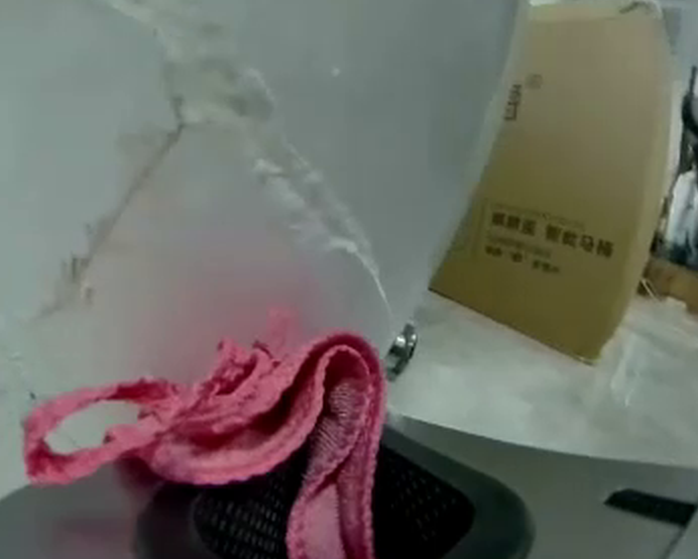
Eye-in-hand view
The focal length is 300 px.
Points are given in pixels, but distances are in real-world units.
Q1. Straight-line distance, the spot at [551, 204] to the spot at [473, 352]?
A1. 299 mm

Q2. Where along the depth axis is the spot at [523, 222], counting from the camera?
A2. 525 mm

Q3. What's the depth of the spot at [438, 321] in this frame?
A3. 530 mm

